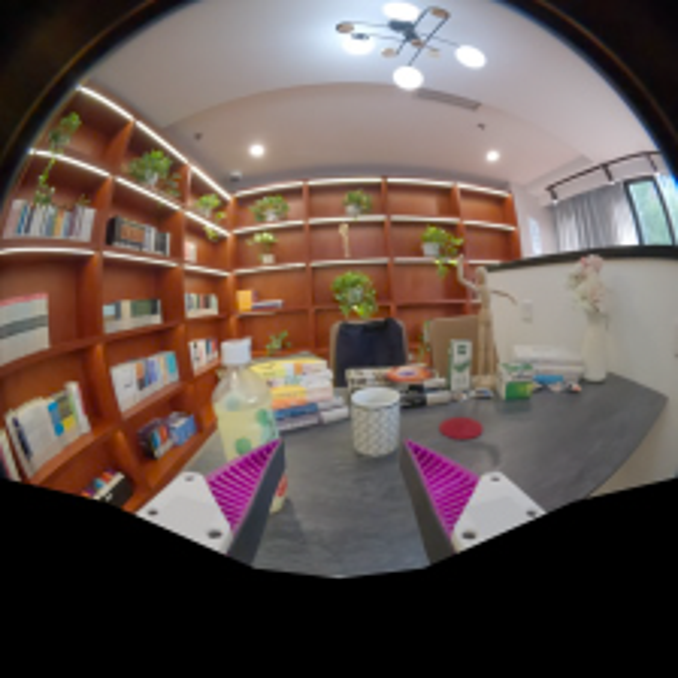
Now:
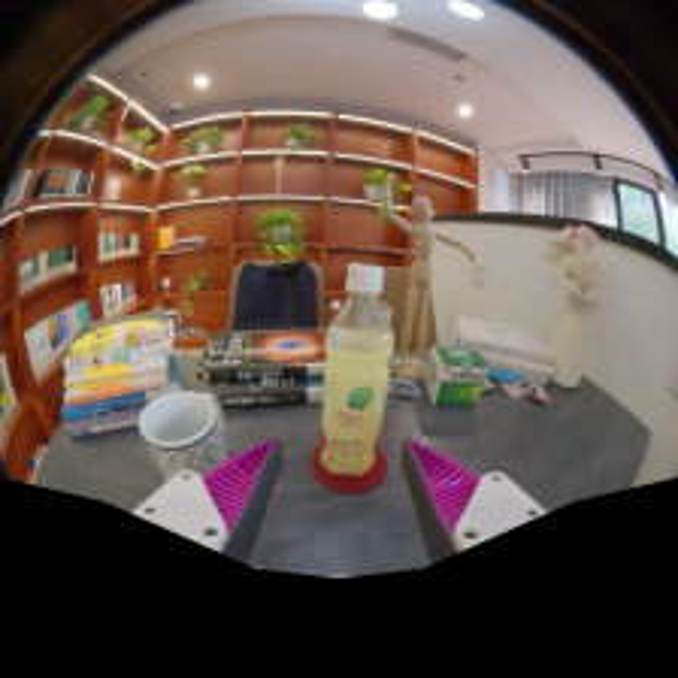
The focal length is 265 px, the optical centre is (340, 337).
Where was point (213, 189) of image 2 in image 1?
[285, 255]
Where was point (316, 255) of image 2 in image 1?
[387, 312]
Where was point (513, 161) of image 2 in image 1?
[542, 195]
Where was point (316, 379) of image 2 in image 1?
[430, 390]
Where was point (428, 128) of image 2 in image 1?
[465, 179]
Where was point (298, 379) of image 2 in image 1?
[419, 390]
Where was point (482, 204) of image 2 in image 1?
[525, 243]
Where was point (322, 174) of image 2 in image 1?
[383, 236]
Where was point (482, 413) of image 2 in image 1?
[535, 401]
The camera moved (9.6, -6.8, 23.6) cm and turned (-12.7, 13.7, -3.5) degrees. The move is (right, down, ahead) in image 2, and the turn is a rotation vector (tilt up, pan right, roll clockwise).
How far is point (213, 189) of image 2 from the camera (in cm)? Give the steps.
Same point in image 1: (285, 255)
Lens distortion: too large to triangulate
Estimated depth ≈ 194.9 cm
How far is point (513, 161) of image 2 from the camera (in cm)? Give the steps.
Same point in image 1: (542, 195)
Lens distortion: too large to triangulate
Estimated depth ≈ 215.3 cm
